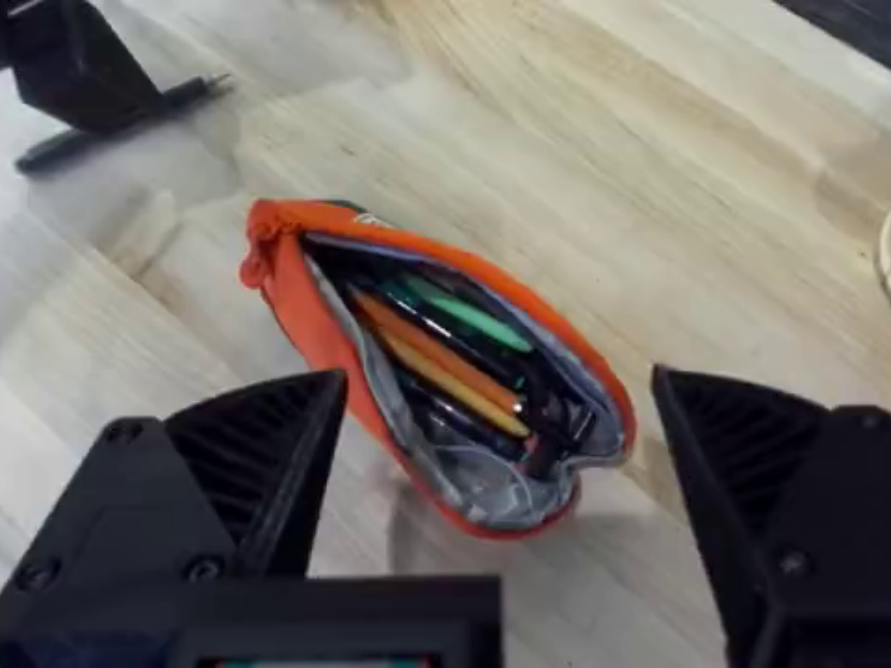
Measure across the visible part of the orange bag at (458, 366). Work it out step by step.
Real size ≈ 20.2 cm
Endpoints: (303, 200), (579, 496)
Apparent size = √((579 − 303)² + (496 − 200)²) = 405 px
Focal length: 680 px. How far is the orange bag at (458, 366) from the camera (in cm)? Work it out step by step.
Distance = focal length × real size / apparent size = 680 × 20.2 / 405 = 33.9 cm
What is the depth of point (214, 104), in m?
0.44
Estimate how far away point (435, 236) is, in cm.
41.3
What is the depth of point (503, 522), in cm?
30.2
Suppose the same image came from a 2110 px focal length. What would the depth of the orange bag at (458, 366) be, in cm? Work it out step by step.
Distance = focal length × real size / apparent size = 2110 × 20.2 / 405 = 105.2 cm
